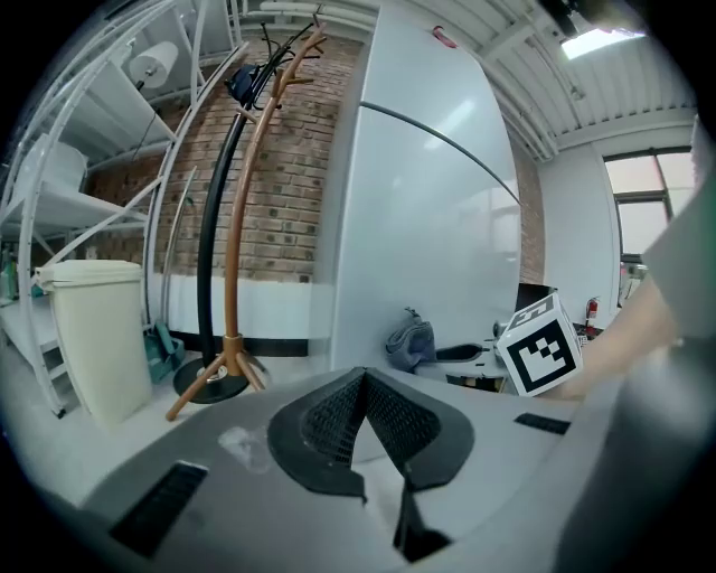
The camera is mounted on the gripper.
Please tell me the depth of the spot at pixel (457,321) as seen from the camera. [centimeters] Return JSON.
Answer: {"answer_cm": 29.0}
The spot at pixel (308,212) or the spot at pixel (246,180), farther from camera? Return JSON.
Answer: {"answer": "spot at pixel (308,212)"}
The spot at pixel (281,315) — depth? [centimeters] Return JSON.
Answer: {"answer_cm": 72.9}
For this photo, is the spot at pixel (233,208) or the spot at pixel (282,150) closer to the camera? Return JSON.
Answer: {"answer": "spot at pixel (233,208)"}
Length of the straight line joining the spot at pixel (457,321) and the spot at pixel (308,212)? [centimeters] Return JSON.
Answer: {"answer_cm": 75.8}
